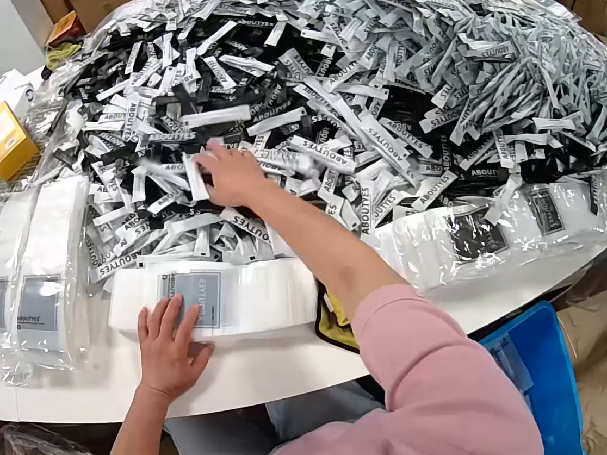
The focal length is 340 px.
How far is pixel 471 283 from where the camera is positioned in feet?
1.559

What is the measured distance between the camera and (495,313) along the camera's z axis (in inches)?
19.38

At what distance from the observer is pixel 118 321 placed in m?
0.449

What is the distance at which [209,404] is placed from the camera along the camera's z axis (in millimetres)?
426

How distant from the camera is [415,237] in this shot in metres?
0.510

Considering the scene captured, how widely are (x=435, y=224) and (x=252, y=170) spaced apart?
30.3 centimetres

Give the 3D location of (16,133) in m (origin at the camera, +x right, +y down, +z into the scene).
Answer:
(-0.652, -0.225, 0.536)

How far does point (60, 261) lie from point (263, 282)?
1.109 ft

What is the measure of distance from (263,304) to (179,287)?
13.3 centimetres

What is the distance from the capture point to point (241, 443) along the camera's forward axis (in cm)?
54.0

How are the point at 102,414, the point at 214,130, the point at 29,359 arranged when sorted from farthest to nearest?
the point at 214,130
the point at 102,414
the point at 29,359

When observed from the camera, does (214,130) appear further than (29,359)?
Yes

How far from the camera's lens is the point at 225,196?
49.1 centimetres

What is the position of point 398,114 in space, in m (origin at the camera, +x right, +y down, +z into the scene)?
(0.203, -0.229, 0.647)

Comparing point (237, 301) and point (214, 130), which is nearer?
point (237, 301)

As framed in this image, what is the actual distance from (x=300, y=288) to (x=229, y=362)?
0.157 metres

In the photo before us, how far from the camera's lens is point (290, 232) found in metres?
0.409

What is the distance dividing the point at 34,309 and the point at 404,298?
0.529m

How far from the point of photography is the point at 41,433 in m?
0.460

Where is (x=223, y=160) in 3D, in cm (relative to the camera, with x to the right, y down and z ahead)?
(-12.8, -10.9, 52.3)

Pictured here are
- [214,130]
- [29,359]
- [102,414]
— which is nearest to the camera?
[29,359]

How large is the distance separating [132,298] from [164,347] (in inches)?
4.31
